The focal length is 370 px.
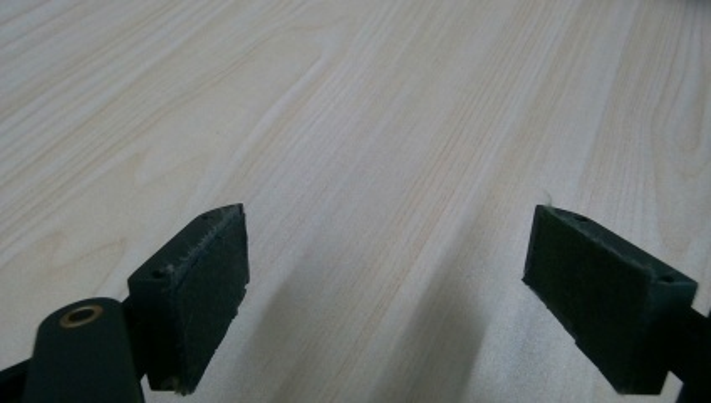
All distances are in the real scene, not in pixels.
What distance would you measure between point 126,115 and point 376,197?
4.32 inches

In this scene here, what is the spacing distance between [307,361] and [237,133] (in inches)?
3.60

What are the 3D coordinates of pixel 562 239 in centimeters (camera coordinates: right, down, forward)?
(4.7, 0.9, 8.3)

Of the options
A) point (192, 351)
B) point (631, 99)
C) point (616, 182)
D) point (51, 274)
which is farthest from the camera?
point (631, 99)

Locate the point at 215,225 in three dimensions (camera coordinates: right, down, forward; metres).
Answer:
(-0.031, 0.005, 0.081)

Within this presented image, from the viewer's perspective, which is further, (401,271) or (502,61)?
(502,61)

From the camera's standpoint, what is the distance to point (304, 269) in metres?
0.12

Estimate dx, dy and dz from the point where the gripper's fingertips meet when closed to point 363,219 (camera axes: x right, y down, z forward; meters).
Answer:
(-0.007, -0.001, 0.018)

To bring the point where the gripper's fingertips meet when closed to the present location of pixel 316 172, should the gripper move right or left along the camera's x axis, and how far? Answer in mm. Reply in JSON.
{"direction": "left", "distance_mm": 25}

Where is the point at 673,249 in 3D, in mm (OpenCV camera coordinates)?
(114, 17, 130)

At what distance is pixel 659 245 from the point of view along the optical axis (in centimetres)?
13.1

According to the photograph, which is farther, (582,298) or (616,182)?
(616,182)

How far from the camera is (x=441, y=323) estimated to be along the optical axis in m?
0.12

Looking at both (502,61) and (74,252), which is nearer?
(74,252)

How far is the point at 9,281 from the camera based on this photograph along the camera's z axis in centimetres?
11.8

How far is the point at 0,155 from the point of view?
0.14m

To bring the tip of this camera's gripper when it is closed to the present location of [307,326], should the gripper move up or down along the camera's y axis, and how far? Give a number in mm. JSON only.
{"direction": "down", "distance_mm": 32}

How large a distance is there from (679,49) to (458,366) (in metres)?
0.20

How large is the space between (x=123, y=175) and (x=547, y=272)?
0.479ft

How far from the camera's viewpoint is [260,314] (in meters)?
0.12

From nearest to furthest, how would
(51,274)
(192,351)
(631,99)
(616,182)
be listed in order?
(192,351), (51,274), (616,182), (631,99)

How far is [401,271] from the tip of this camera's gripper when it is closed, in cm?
2.0

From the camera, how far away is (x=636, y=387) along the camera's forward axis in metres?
0.07

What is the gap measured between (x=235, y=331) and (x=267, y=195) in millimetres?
48

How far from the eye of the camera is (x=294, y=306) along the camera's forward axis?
0.383 ft

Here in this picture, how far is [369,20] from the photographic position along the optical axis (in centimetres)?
18.4

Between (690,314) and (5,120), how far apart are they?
224 mm
